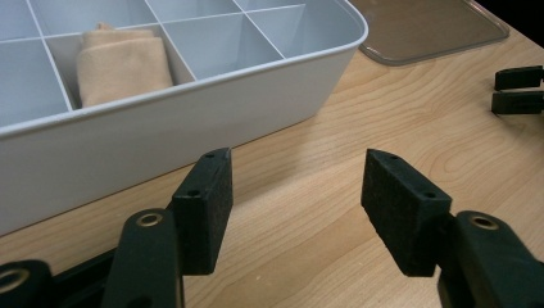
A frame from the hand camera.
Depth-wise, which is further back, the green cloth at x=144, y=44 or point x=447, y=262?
not in the image
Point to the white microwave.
not in frame
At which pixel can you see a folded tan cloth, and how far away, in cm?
x=122, y=60, 15.1 cm
